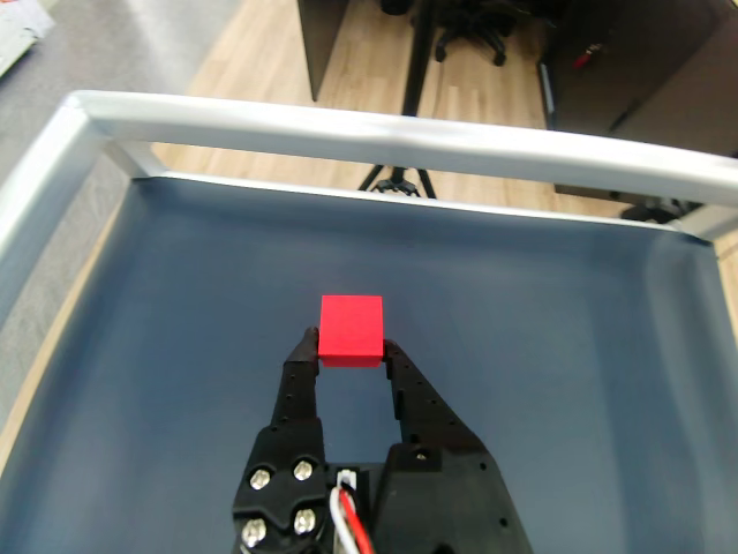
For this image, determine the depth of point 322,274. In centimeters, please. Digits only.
26.5
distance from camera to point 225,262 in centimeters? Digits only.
26.7
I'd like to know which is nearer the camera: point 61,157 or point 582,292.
point 61,157
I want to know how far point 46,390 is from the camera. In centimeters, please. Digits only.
21.7
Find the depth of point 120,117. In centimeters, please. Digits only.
22.2
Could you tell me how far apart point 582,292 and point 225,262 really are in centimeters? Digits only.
33.5
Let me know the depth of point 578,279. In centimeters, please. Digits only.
26.7
